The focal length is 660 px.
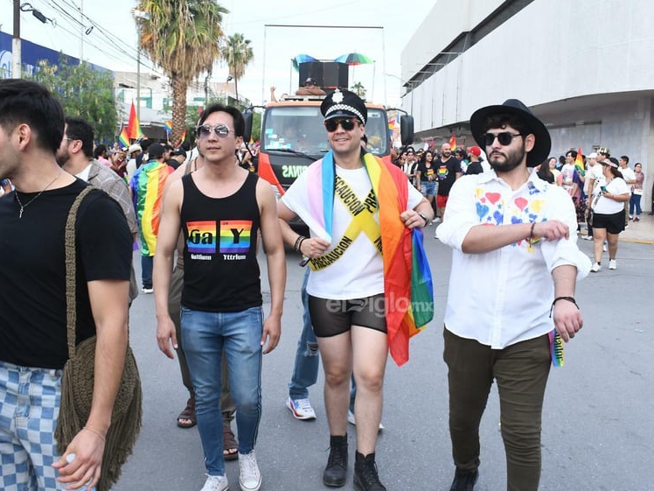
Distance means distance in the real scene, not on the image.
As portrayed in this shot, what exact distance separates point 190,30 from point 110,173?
24063 mm

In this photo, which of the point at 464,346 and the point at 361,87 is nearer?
the point at 464,346

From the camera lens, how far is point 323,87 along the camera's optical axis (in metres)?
13.2

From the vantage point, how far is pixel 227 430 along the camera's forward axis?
3988mm

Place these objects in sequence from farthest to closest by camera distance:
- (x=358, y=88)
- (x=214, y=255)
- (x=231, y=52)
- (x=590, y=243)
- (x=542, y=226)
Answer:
(x=231, y=52) > (x=358, y=88) > (x=590, y=243) > (x=214, y=255) > (x=542, y=226)

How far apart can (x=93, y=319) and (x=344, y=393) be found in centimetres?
183

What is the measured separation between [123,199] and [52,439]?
8.31 ft

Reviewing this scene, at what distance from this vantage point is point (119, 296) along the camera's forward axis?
206 cm

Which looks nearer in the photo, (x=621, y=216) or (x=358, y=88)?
(x=621, y=216)

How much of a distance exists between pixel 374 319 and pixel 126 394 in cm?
158

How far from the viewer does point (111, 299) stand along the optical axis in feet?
6.71

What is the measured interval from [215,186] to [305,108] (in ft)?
27.3

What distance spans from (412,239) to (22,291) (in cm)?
211

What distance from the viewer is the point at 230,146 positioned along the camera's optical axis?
3378 millimetres

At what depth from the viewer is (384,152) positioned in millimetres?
11609

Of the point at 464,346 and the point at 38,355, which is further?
the point at 464,346

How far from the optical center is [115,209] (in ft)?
7.00

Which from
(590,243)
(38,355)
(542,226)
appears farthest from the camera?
(590,243)

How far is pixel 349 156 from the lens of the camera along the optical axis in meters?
3.63

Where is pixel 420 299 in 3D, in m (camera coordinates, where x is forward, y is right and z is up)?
(3.63, 0.51, -0.30)

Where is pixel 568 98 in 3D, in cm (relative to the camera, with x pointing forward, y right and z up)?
(2528, 925, 562)

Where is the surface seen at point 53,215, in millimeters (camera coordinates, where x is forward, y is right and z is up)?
(2018, -839, 91)

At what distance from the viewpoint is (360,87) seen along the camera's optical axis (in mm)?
17506
